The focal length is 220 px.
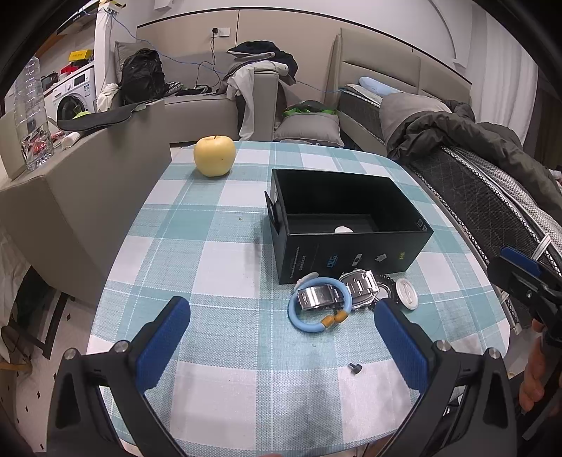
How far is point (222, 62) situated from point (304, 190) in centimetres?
170.7

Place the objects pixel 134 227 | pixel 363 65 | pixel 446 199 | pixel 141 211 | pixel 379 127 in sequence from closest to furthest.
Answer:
pixel 134 227 → pixel 141 211 → pixel 446 199 → pixel 379 127 → pixel 363 65

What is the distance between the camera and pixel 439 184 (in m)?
0.64

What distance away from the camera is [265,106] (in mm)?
1147

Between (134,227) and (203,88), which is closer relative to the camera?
(134,227)

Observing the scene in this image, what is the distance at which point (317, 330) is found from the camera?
0.18m

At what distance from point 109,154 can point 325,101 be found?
191.2 cm

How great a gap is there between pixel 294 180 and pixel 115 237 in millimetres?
306

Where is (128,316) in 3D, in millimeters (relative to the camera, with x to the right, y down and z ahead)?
(-156, 79, 171)

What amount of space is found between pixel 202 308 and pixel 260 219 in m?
0.15

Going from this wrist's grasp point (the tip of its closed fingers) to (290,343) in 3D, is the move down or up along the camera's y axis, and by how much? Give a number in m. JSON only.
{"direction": "down", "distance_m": 0.059}

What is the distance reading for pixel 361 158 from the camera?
1.666 feet

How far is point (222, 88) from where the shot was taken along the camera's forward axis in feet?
3.54

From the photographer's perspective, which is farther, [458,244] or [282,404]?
[458,244]

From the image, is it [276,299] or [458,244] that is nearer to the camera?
[276,299]

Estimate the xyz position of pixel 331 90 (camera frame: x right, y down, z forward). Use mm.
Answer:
(439, -1302, 1522)

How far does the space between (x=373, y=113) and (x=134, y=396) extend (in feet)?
4.61

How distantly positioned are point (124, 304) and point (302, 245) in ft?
0.65

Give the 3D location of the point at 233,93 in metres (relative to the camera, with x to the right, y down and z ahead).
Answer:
(-0.277, -0.855, 1.034)

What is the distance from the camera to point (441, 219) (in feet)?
1.17

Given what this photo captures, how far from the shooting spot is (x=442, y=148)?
22.83 inches

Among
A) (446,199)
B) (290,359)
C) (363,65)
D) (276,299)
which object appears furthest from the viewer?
(363,65)

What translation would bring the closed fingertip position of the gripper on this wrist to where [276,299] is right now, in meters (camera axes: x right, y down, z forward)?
(-0.004, 0.025, 0.081)

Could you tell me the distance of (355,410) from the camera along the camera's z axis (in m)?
0.14

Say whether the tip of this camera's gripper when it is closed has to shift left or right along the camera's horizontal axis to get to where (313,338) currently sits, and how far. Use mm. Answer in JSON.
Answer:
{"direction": "right", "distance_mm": 31}

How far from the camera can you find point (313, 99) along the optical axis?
1652 mm

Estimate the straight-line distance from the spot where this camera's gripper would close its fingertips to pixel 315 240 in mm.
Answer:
70
